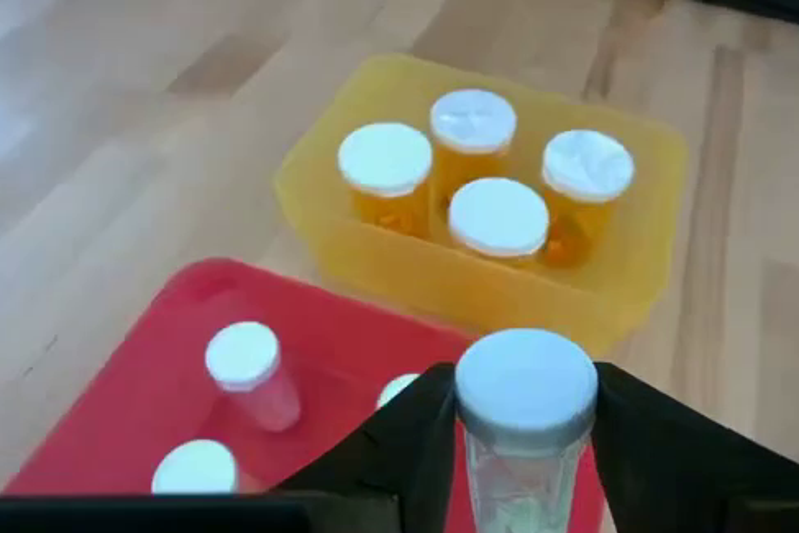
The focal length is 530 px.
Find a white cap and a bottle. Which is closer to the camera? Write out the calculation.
White cap: pixel (496, 212), depth ≈ 24.3 cm
Bottle: pixel (525, 371), depth ≈ 10.1 cm
Comparison: 10.1 < 24.3
Closer: bottle
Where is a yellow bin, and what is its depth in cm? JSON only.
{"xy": [588, 302], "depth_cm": 22.8}
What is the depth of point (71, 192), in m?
0.319
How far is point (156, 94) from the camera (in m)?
0.372
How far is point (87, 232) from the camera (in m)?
0.305
